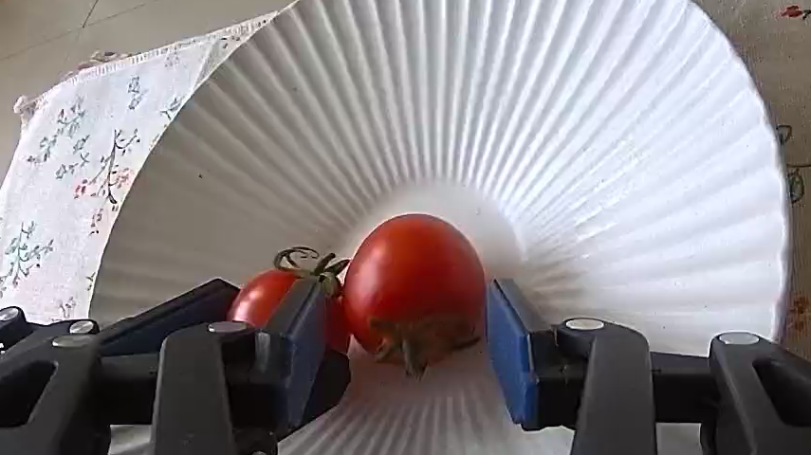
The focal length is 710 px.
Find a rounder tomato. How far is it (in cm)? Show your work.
Location: (414, 282)
Opposite edges: (345, 326), (478, 256)
Apparent size = sqrt((478 - 345)^2 + (326 - 256)^2) = 150 px
Physical size ≈ 3.6 cm
Distance = focal length * physical size / apparent size = 710 * 3.6 / 150 = 17.0 cm
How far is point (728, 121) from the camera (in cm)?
14.3
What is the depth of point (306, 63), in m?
0.239
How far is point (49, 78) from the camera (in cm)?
120.0
